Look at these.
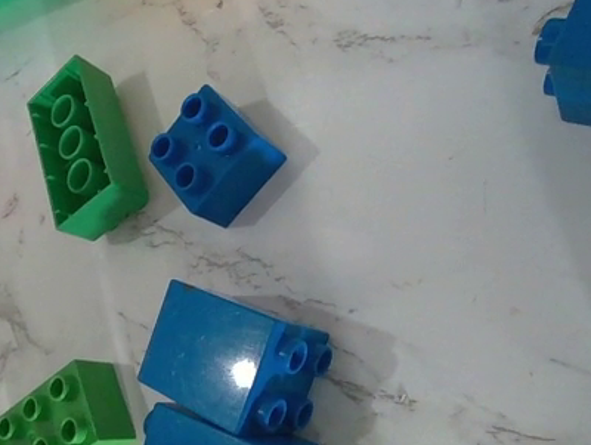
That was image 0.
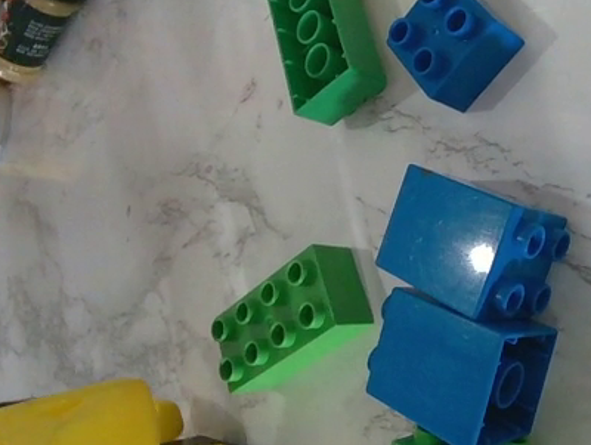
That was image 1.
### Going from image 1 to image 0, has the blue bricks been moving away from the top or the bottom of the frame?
the top

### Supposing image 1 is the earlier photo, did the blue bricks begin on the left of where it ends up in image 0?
no

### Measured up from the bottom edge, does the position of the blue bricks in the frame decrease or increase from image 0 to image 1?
increase

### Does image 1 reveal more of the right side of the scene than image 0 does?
no

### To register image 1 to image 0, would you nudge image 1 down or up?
down

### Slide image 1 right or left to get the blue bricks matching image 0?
left

